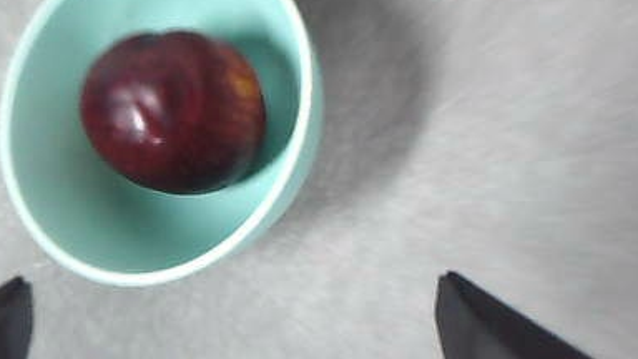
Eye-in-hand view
<question>Is the bowl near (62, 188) on the gripper's right or left side?</question>
<answer>Left.</answer>
<question>Follow the gripper's pointing line: does it get within 3.9 centimeters of the plum? Return a boolean.</question>
<answer>True</answer>
